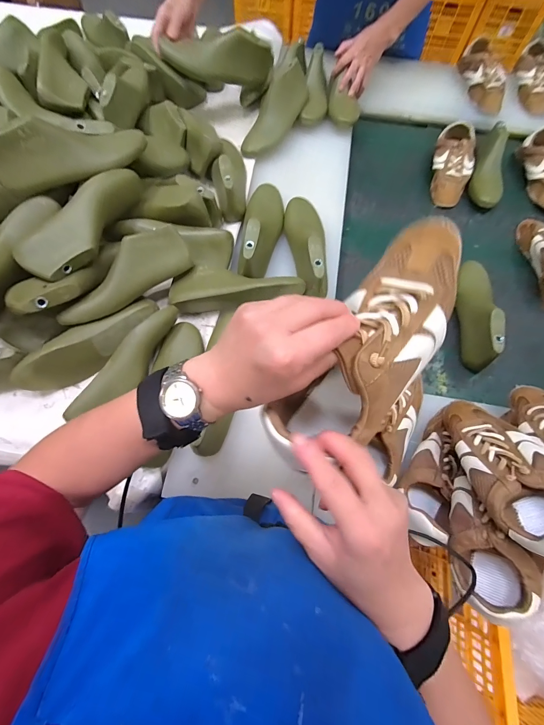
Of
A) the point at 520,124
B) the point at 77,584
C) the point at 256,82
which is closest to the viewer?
the point at 77,584

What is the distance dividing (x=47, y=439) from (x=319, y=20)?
1.28m

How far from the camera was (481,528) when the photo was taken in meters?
0.41

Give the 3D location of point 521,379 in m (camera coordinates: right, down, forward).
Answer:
(0.521, 0.035, 0.661)

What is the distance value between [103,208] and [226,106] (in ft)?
1.94

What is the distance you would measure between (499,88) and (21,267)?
1.26 meters

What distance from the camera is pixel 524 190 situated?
0.87 metres

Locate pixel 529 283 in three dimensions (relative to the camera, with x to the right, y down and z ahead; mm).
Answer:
(601, -184, 740)

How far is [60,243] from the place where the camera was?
20.55 inches

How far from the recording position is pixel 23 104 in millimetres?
648

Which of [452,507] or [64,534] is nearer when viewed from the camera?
[64,534]

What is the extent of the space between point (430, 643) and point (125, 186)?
2.356ft

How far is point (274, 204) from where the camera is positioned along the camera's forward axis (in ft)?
2.23

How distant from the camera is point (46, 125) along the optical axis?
50.5 cm

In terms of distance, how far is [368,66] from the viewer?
0.83 m

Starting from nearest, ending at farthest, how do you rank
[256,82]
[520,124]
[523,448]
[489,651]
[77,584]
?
[77,584] → [523,448] → [489,651] → [256,82] → [520,124]

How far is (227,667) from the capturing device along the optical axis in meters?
0.16

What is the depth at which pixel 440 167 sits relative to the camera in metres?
0.82

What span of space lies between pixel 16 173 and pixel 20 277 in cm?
16.4

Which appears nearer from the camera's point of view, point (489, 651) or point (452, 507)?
point (452, 507)

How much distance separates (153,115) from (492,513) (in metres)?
1.01

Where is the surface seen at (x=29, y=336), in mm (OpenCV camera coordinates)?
(-432, -46, 564)

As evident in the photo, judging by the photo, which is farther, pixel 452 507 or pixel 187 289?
pixel 187 289
